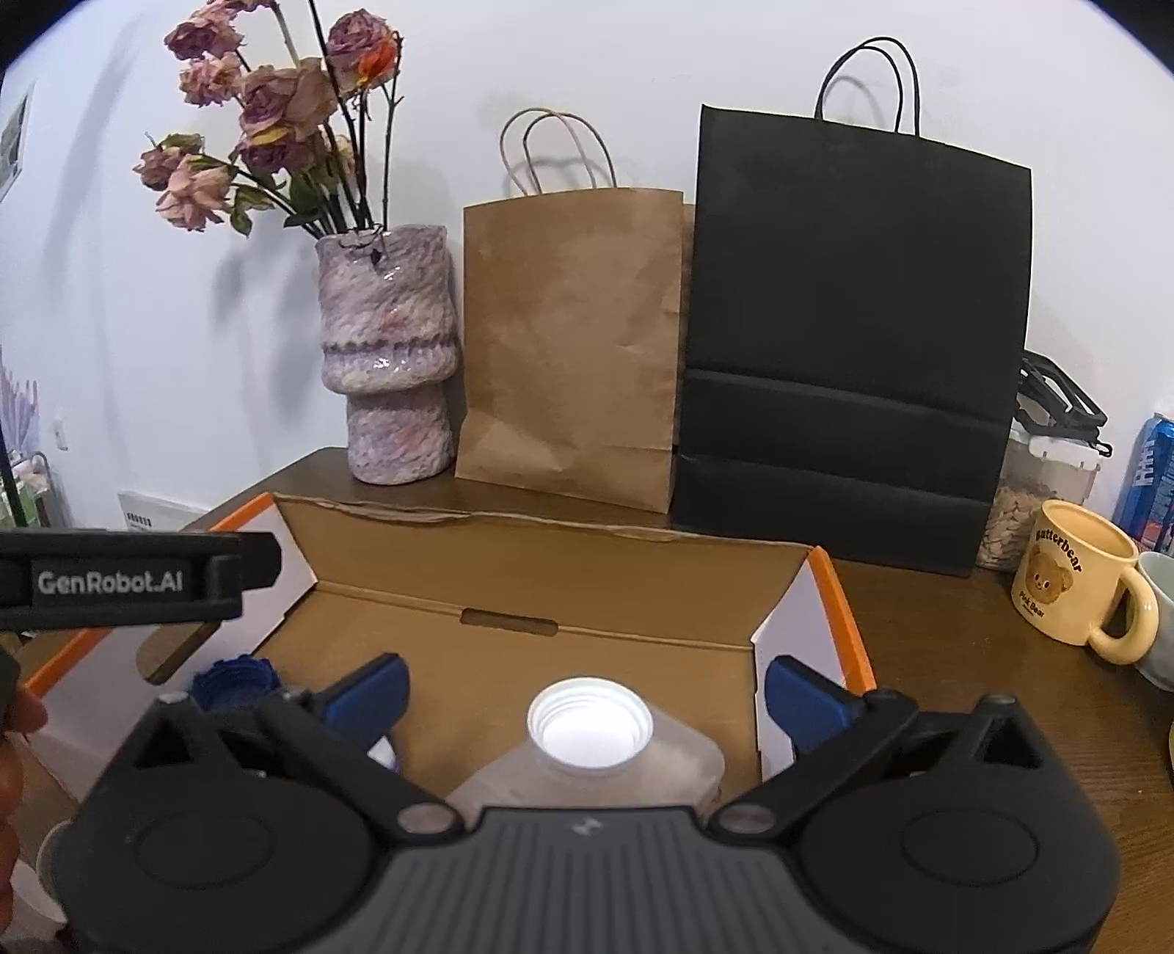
The white cap at (588, 723) less wide than 6 cm?
(1) Yes
(2) No
Answer: 1
Depth estimate for the white cap at (588, 723), please.
(1) 10.6 cm
(2) 6.4 cm
(3) 17.5 cm
Answer: 3
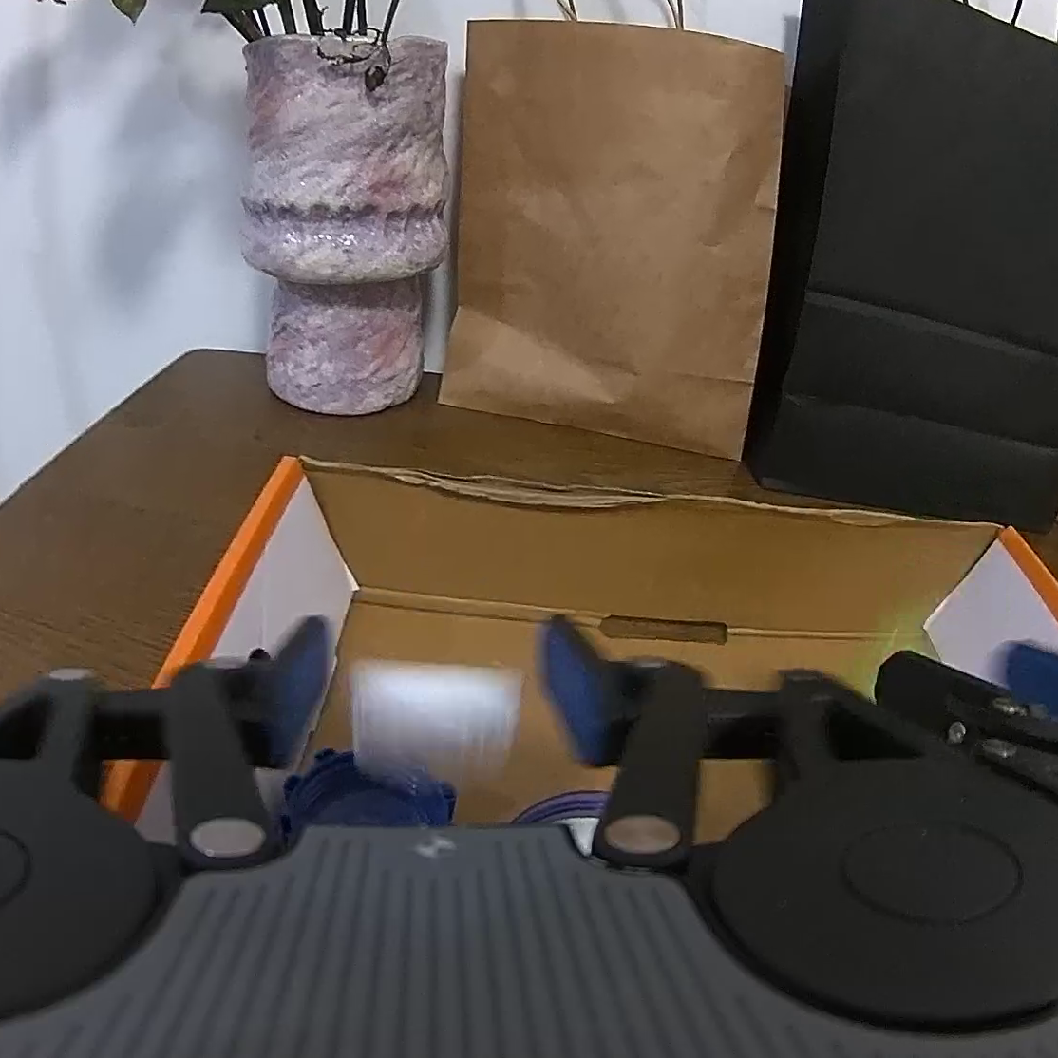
Depth estimate for the cardboard box at (420, 567), please.
(1) 14.9 cm
(2) 60.9 cm
(3) 7.4 cm
(4) 30.1 cm
Answer: 4
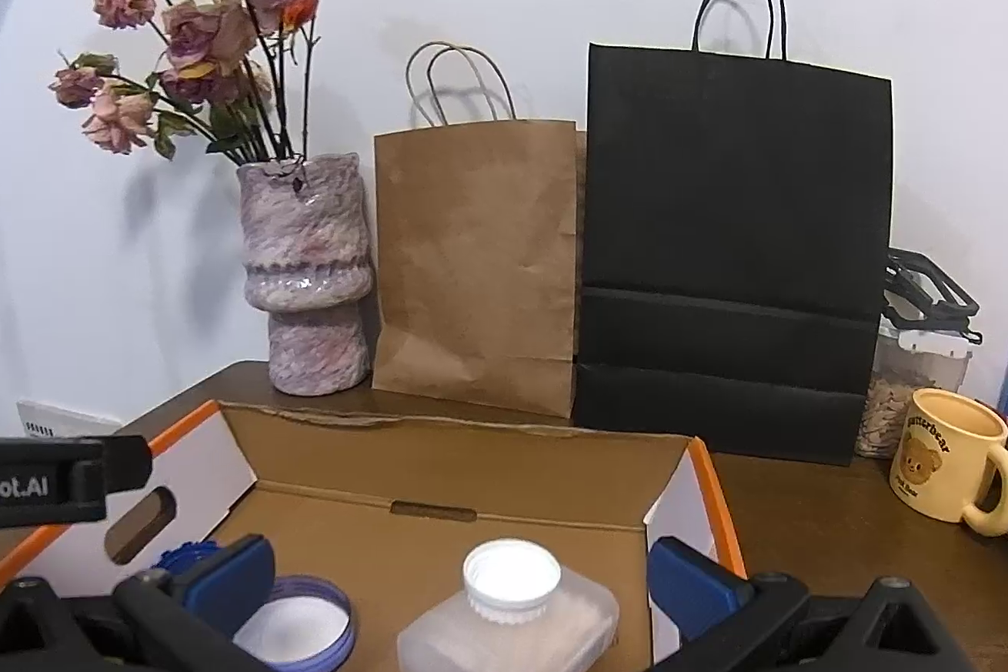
Depth estimate for the yellow mug at (950, 452), please.
(1) 52.3 cm
(2) 86.9 cm
(3) 31.5 cm
Answer: 3
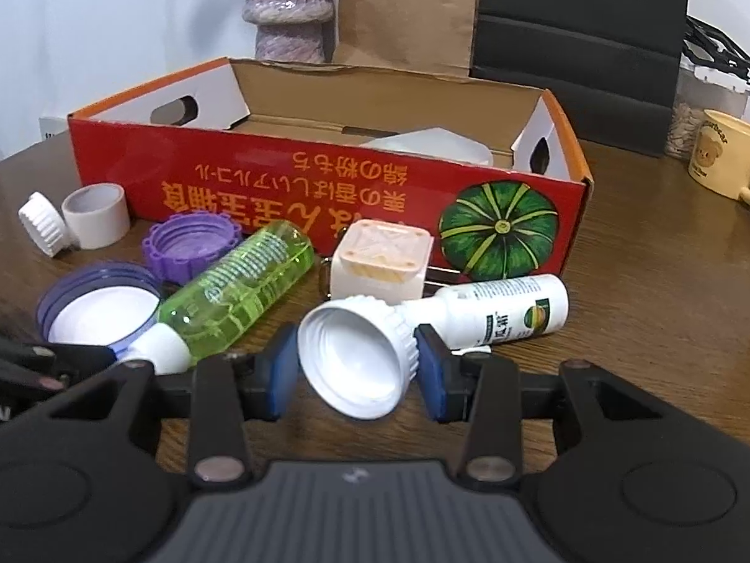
Depth estimate for the red cardboard box at (257, 142), please.
(1) 81.9 cm
(2) 44.1 cm
(3) 23.7 cm
Answer: 3
